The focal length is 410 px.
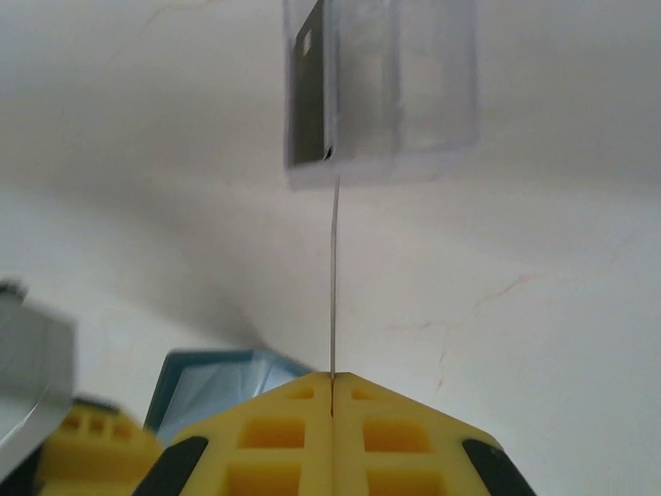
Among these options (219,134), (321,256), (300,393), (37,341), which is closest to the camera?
(300,393)

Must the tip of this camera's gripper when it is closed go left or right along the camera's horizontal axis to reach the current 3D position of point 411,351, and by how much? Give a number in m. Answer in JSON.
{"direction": "right", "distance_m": 0.048}

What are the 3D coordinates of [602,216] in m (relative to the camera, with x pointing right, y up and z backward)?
(0.144, 0.017, -0.211)

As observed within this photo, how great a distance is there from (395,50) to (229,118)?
12.1 cm

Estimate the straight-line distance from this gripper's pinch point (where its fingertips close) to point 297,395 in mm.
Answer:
17

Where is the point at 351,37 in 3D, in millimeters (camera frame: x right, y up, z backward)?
(15, 135, -258)

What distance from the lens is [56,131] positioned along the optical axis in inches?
13.49

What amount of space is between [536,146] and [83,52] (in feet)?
1.165

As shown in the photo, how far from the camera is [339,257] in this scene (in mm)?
258

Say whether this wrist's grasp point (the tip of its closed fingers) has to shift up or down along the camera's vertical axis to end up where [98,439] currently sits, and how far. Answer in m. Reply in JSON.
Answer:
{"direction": "down", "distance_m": 0.050}

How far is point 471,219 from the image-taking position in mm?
232

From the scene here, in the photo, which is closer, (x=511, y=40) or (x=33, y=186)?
(x=511, y=40)

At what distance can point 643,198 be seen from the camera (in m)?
0.205

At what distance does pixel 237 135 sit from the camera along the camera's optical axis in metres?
0.284

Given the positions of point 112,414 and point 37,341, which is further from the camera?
point 112,414

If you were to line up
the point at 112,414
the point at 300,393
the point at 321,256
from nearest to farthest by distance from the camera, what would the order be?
the point at 300,393 → the point at 112,414 → the point at 321,256

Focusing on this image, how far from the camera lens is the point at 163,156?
305 millimetres

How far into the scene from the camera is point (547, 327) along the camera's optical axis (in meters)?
0.218

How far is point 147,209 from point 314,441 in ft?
0.945

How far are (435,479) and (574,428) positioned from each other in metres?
0.203

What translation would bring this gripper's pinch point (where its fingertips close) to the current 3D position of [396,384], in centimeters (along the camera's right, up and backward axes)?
(3.9, -4.9, -15.1)

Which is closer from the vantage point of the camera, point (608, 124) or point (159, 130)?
point (608, 124)

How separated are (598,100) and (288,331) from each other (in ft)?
0.730

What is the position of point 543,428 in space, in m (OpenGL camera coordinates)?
(0.117, -0.098, -0.218)

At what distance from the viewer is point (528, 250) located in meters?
0.222

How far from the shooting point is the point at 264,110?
0.278m

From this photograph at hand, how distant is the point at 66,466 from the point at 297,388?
14.7 centimetres
